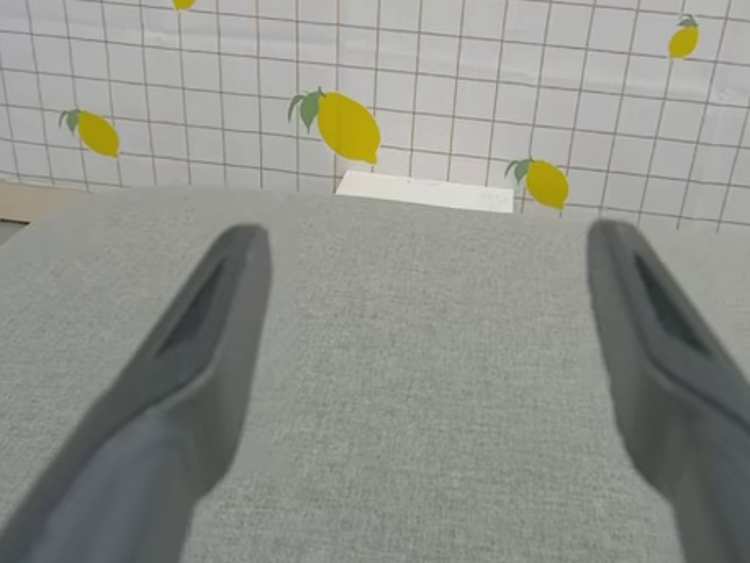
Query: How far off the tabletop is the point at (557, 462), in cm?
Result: 0.0
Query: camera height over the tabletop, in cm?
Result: 22.0
